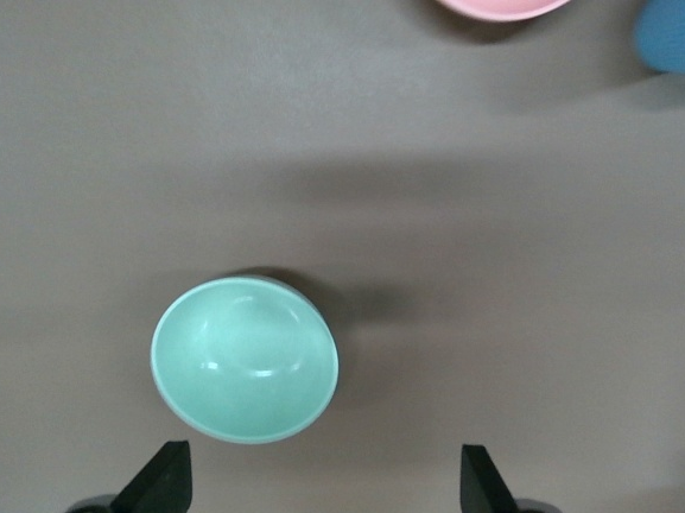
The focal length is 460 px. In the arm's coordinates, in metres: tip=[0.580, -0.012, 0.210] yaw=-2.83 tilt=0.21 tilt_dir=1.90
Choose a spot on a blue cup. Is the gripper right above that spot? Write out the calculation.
Blue cup: at (683, 36)
Where the gripper would land: (342, 275)
Offset right in the picture ~ 0.197 m
Offset up in the picture ~ 0.159 m
Picture right, in the arm's axes = (cos(yaw), sin(yaw)) = (cos(-2.83), sin(-2.83)) = (-0.952, -0.307)
Picture up, in the arm's axes = (-sin(yaw), cos(yaw)) = (0.307, -0.952)
Move = offset right * picture right + offset up * picture up = 0.197 * (-0.952, -0.307) + 0.159 * (0.307, -0.952) = (-0.139, -0.212) m
Goal = tip + move = (0.580, -0.012) + (-0.139, -0.212) = (0.441, -0.224) m
Distance to move = sqrt((-0.139)**2 + (-0.212)**2) = 0.254 m
Lined up (within 0.02 m)? 0.254 >= 0.02, so no
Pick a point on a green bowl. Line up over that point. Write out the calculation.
Green bowl: at (245, 361)
Where the gripper would land: (342, 275)
Offset right in the picture ~ -0.083 m
Offset up in the picture ~ -0.072 m
Picture right, in the arm's axes = (cos(yaw), sin(yaw)) = (cos(-2.83), sin(-2.83)) = (-0.952, -0.307)
Picture up, in the arm's axes = (-sin(yaw), cos(yaw)) = (0.307, -0.952)
Move = offset right * picture right + offset up * picture up = -0.083 * (-0.952, -0.307) + (-0.072) * (0.307, -0.952) = (0.057, 0.094) m
Goal = tip + move = (0.580, -0.012) + (0.057, 0.094) = (0.637, 0.082) m
Distance to move = sqrt(0.057**2 + 0.094**2) = 0.110 m
Lined up before the move (within 0.02 m)? 0.110 >= 0.02, so no
